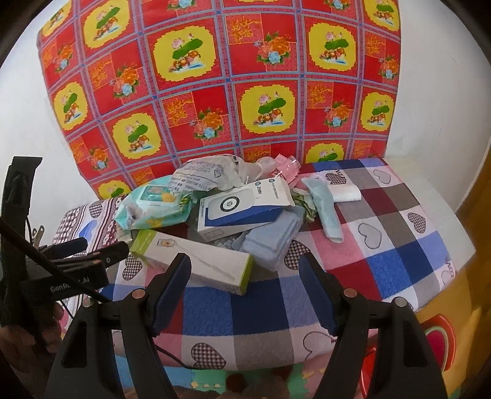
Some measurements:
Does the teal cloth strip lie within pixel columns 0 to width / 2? no
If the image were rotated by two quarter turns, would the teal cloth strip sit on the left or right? left
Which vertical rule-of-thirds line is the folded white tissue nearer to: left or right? right
